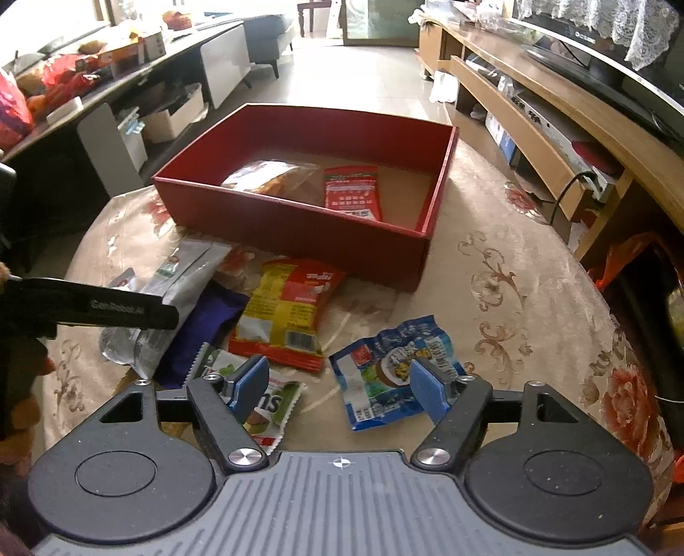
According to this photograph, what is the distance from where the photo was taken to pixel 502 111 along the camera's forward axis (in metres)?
0.484

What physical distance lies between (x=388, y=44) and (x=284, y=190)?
260.9cm

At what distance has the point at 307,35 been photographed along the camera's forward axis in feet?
8.149

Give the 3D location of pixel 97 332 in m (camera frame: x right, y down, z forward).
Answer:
(-0.248, 0.044, 0.252)

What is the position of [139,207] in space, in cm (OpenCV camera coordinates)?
(-27.3, -11.0, 35.8)

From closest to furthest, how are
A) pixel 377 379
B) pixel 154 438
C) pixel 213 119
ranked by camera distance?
pixel 154 438 < pixel 377 379 < pixel 213 119

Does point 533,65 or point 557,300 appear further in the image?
point 533,65

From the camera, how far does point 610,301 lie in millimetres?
334

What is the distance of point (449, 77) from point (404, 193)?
87.5 centimetres

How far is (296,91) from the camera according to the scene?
1.313 meters

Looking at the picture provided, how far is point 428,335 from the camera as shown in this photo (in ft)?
0.754

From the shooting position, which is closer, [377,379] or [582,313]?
[377,379]

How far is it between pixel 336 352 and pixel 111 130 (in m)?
0.652

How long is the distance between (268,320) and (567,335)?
0.832 feet

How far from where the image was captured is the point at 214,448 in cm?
5.9

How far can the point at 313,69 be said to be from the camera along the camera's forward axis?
1567 millimetres

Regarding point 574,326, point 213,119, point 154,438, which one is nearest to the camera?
point 154,438

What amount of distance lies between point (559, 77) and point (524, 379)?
0.591m

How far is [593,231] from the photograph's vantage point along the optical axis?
0.338 metres

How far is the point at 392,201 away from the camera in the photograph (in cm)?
32.4

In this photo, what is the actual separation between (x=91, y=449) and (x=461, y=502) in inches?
2.91

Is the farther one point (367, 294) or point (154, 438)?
point (367, 294)

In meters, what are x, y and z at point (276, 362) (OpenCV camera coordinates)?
(-0.048, 0.055, 0.230)
